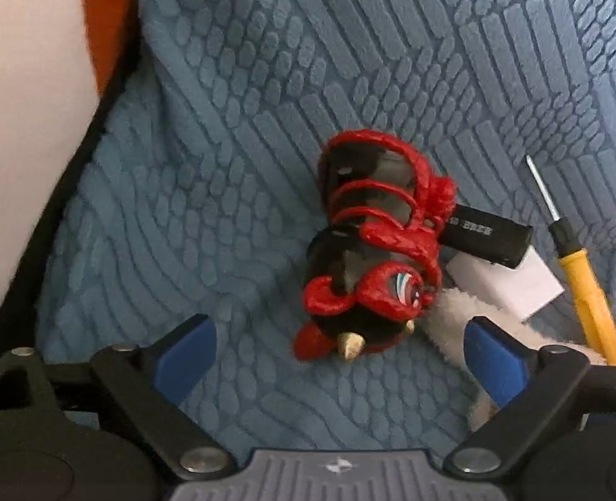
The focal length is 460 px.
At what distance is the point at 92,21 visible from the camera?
0.519ft

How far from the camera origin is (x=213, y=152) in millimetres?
220

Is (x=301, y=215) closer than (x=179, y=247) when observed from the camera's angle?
No

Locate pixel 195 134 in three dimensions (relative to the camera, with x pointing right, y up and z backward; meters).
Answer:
(-0.054, 0.054, -0.212)

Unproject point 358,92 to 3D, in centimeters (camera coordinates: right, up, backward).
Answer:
(2.4, 7.8, -22.0)

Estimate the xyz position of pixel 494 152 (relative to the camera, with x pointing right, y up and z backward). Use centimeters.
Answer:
(10.9, 5.6, -25.2)

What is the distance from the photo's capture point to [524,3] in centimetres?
18.6

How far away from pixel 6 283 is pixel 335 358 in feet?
0.482

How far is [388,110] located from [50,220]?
17.0 centimetres

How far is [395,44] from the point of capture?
7.98 inches

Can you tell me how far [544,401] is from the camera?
2.89 inches

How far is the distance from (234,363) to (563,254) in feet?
0.681

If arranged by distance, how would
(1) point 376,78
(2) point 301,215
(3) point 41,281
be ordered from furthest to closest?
(2) point 301,215
(1) point 376,78
(3) point 41,281

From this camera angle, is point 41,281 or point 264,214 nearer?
point 41,281

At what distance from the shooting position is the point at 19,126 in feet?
0.432

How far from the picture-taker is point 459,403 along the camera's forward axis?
0.217m

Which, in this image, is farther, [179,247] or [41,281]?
[179,247]

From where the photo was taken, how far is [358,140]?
0.213 m

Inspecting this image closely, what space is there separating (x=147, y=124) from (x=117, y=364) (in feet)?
0.475

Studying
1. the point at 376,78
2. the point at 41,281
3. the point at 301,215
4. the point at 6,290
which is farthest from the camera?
the point at 301,215

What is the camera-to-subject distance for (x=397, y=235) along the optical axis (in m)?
0.191

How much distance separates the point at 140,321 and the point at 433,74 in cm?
18.3
